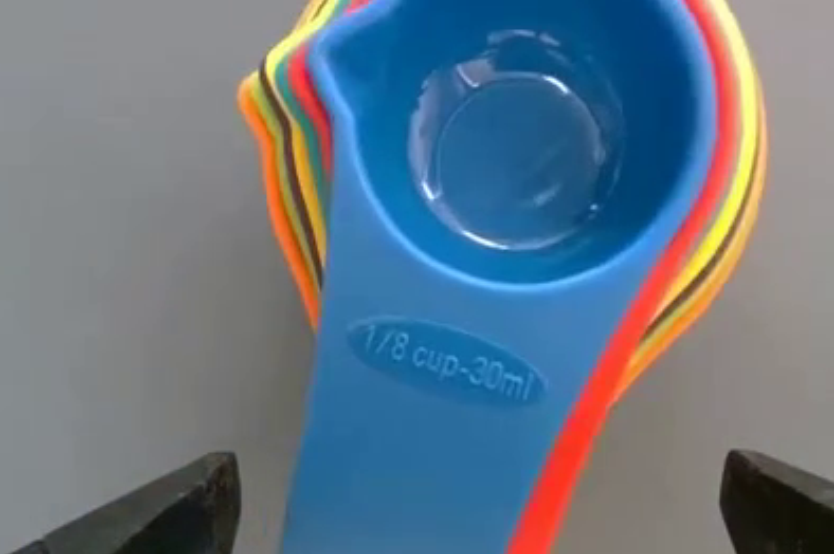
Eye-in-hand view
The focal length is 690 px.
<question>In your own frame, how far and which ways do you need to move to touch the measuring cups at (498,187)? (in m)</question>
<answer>Left 0.001 m, then up 0.045 m, then forward 0.023 m.</answer>
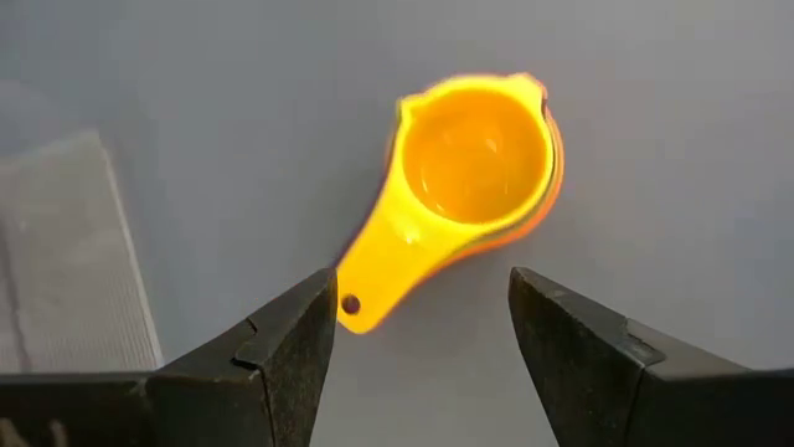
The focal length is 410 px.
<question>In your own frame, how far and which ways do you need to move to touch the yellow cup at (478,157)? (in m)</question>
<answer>Right 0.029 m, then up 0.017 m, then forward 0.106 m.</answer>
